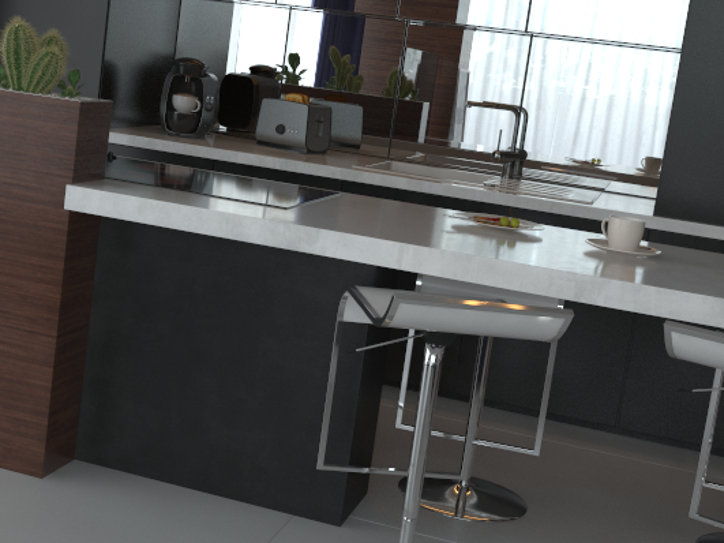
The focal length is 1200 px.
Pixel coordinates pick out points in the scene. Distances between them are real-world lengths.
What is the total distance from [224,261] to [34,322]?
1.64ft

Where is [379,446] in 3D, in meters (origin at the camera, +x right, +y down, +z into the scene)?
(0.05, 0.53, 3.70)

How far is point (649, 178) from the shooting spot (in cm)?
470

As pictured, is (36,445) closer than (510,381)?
Yes

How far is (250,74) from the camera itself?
16.5 ft

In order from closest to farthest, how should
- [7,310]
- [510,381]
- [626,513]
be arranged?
[7,310] < [626,513] < [510,381]

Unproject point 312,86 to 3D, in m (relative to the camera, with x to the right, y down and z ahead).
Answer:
(-0.20, -0.77, 4.98)

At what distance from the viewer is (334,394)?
118 inches

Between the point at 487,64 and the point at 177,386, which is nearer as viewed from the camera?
the point at 177,386

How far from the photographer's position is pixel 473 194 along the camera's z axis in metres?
4.16

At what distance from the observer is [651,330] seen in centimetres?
411

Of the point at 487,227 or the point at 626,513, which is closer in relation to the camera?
the point at 487,227

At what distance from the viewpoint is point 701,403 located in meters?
4.10

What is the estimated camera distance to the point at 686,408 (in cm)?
411

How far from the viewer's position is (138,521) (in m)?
2.86

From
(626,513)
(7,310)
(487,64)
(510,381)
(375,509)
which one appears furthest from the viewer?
(487,64)

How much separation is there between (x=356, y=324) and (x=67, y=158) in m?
0.81

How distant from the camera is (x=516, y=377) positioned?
13.9 ft

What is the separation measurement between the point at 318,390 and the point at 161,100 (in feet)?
6.67

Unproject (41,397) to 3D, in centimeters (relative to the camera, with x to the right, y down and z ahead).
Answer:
(-81, 32, 300)

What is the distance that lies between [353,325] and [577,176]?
2.07m

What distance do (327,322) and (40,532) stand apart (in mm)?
838

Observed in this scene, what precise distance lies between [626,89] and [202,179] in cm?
202
